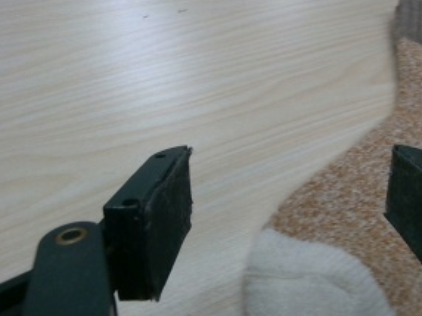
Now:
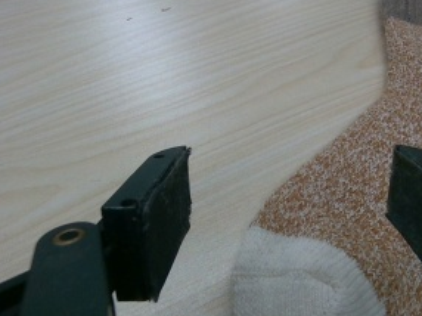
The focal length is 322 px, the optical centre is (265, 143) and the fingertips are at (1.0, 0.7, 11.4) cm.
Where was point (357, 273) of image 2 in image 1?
[371, 281]
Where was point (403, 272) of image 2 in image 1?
[412, 283]
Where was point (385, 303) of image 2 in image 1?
[396, 312]
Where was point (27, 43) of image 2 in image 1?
[41, 32]
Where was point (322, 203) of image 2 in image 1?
[335, 211]
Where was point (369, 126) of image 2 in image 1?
[382, 140]
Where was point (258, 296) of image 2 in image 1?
[273, 296]
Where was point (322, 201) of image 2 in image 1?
[335, 209]
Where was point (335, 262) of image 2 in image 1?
[350, 269]
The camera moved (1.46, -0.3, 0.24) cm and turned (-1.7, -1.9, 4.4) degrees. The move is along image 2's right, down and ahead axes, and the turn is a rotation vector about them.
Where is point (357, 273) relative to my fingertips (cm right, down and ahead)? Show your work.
In image 1: (371, 281)
Lens distortion: small
Without the rotation = (371, 281) rotated by (1.7, 1.9, -4.4) degrees = (392, 263)
Disparity in x = 392 − 357 = 35 px
Pixels from centre = 392 − 265 = 127 px
Depth = (focal length × move right − pixels from centre × move ahead) / disparity = (322 × 1.46 − 127 × 0.24) / 35 = (470.12 − 30.48) / 35 = 439.64 / 35 = 12.6 cm
Right of the camera = (x − centre x) × depth / focal length = (357 − 265) × 12.6 / 322 = 3.6 cm
Down from the camera = (y − centre y) × depth / focal length = (273 − 143) × 12.6 / 322 = 5.1 cm
Offset = (right, down, depth) − fingertips = (3.6, 5.1, 12.6) − (1.0, 0.7, 11.4) = (2.6, 4.4, 1.2) cm
Between the fingers? no
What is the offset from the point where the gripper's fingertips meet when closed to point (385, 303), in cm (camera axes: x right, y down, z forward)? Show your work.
In image 1: (396, 312)
Lens distortion: small
Without the rotation = (396, 312) rotated by (1.7, 1.9, -4.4) degrees = (419, 292)
Disparity in x = 419 − 385 = 34 px
Pixels from centre = 419 − 265 = 154 px
Depth = (focal length × move right − pixels from centre × move ahead) / disparity = (322 × 1.46 − 154 × 0.24) / 34 = (470.12 − 36.96) / 34 = 433.16 / 34 = 12.7 cm
Right of the camera = (x − centre x) × depth / focal length = (385 − 265) × 12.7 / 322 = 4.7 cm
Down from the camera = (y − centre y) × depth / focal length = (303 − 143) × 12.7 / 322 = 6.3 cm
Offset = (right, down, depth) − fingertips = (4.7, 6.3, 12.7) − (1.0, 0.7, 11.4) = (3.7, 5.6, 1.3) cm
Between the fingers? no
